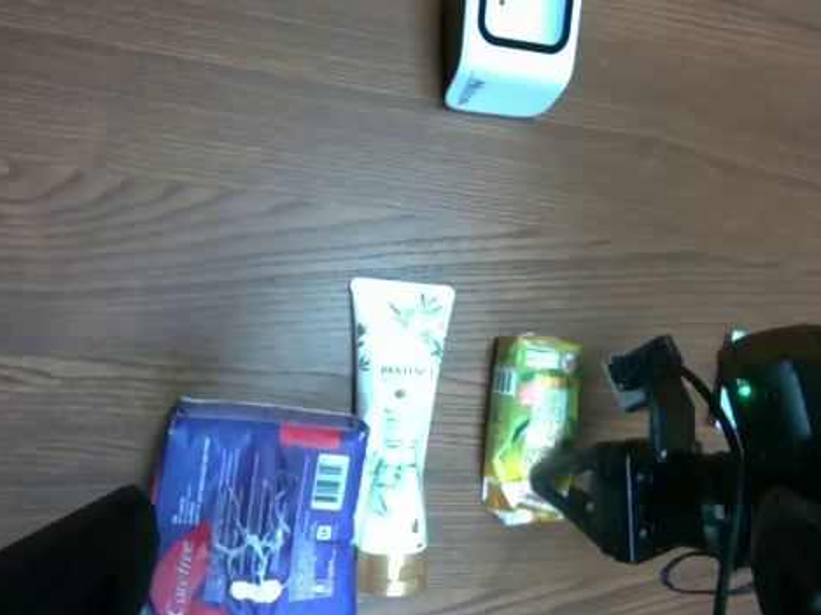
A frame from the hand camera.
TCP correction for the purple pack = Left by 107 mm and down by 187 mm
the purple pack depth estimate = 329 mm
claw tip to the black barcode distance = 273 mm
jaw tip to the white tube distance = 291 mm
